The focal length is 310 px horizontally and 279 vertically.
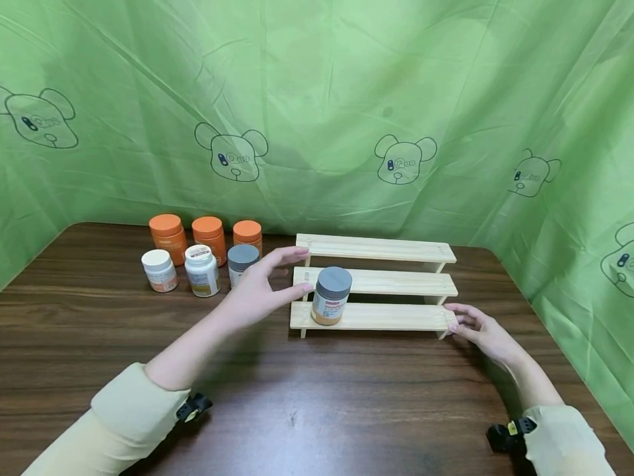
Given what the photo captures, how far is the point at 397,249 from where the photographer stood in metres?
0.568

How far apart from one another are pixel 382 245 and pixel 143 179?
1.561 ft

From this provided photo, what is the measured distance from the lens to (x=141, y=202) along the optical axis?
2.126 feet

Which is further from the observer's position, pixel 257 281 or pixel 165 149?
pixel 165 149

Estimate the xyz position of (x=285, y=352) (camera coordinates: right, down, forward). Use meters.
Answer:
(-0.051, 0.207, 0.509)

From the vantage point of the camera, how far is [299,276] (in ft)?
1.771

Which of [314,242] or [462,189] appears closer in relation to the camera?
[314,242]

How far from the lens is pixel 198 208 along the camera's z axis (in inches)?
25.88

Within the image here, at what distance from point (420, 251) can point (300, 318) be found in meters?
0.259

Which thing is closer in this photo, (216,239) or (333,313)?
(333,313)

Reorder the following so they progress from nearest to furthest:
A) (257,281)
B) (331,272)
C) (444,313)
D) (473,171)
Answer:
(257,281) < (331,272) < (444,313) < (473,171)

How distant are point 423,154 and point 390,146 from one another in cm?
7.1

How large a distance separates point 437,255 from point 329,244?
0.205 metres

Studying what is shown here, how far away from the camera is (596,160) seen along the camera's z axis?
48.2cm

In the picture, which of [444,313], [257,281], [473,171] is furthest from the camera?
[473,171]

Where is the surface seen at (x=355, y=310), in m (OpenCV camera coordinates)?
(0.069, 0.143, 0.544)

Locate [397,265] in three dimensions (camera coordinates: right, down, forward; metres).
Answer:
(0.168, 0.064, 0.628)

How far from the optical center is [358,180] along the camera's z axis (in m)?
0.607

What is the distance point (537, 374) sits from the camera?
1.368 ft

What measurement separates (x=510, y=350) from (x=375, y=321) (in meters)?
0.213

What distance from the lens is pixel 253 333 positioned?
0.515m

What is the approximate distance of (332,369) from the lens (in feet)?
1.618

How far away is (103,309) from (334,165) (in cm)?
48.0
